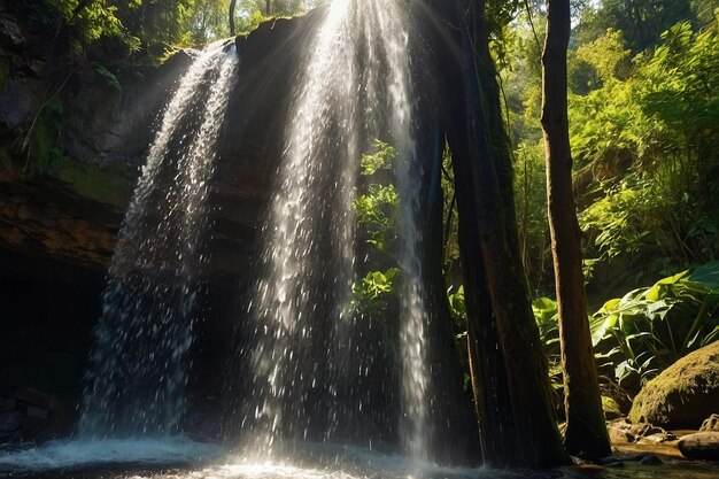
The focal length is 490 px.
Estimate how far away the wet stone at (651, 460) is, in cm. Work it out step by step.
Edge pixels: (639, 461), (663, 462)
Actual span ≈ 20.3 cm
Span in pixels = √((663 − 639)² + (462 − 461)²) = 24 px
Distance from the camera = focal length × actual span / span in pixels = 490 × 20.3 / 24 = 414.5 cm
